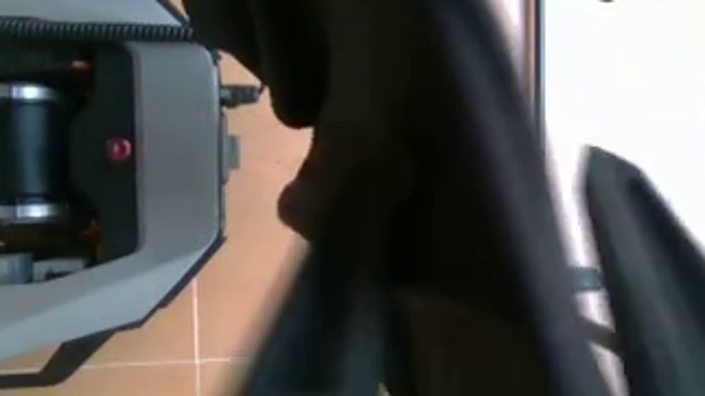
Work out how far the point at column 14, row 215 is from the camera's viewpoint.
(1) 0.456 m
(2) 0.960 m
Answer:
2
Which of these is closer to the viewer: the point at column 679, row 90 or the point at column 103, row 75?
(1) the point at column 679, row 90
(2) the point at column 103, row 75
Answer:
2
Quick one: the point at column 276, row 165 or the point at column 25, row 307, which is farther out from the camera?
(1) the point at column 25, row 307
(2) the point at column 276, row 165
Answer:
2
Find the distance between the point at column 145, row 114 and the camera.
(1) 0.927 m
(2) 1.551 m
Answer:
1
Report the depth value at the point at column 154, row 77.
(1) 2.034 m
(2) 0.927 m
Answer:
2
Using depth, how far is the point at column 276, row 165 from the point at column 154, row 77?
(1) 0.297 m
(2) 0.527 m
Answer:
1
